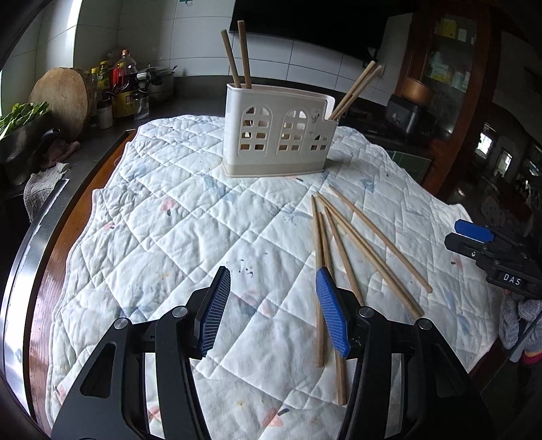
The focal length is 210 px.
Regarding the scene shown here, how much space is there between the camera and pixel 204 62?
31.93 inches

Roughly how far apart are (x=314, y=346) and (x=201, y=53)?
1204 mm

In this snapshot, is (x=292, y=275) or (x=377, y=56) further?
(x=377, y=56)

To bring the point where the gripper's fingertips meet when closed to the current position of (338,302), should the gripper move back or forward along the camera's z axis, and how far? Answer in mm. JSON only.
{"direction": "back", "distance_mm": 45}

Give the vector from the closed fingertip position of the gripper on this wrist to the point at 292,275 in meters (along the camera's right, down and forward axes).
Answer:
(0.019, 0.022, 0.078)

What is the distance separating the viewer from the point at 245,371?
0.132m

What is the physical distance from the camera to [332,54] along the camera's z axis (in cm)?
90.9

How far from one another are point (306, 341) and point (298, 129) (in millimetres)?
282

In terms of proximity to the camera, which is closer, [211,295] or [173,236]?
[211,295]

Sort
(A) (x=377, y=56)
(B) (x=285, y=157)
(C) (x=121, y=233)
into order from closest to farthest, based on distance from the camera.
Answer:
1. (C) (x=121, y=233)
2. (B) (x=285, y=157)
3. (A) (x=377, y=56)

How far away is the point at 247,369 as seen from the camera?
13.3 cm

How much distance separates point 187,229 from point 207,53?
104.6cm

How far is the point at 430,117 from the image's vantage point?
82.9 cm

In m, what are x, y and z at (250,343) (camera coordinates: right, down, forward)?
(-0.019, 0.103, 0.150)

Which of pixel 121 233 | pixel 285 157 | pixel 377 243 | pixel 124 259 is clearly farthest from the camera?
pixel 285 157

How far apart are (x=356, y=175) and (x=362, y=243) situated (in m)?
0.205

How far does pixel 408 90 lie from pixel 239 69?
94.6cm

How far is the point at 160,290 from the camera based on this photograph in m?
0.169

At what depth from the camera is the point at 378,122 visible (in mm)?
1063

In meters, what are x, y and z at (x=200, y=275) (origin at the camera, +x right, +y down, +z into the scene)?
(-0.072, 0.055, 0.191)

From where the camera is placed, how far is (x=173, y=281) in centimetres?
17.9

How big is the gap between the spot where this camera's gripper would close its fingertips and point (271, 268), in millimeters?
80

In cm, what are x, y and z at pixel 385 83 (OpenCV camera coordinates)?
(78.6, -95.2, 107.7)

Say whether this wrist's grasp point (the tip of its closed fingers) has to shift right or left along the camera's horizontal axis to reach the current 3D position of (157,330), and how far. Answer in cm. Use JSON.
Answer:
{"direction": "left", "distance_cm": 4.3}

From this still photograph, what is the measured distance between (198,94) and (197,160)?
0.815 metres

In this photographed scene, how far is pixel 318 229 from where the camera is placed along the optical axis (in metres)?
0.256

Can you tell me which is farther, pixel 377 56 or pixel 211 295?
pixel 377 56
